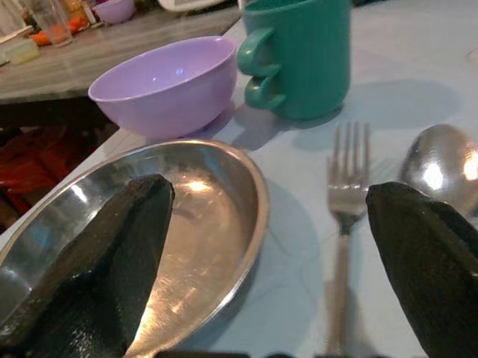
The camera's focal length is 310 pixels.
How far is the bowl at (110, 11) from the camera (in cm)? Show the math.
Actual size ≈ 11.6 cm
Opposite edges: (95, 11), (134, 11)
Size in the image = 134 - 95 = 39 px
Distance from the camera = focal length * actual size / size in the image = 310 * 11.6 / 39 = 92.2 cm
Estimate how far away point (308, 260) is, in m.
0.15
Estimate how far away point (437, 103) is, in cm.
23.4
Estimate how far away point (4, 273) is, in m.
0.17
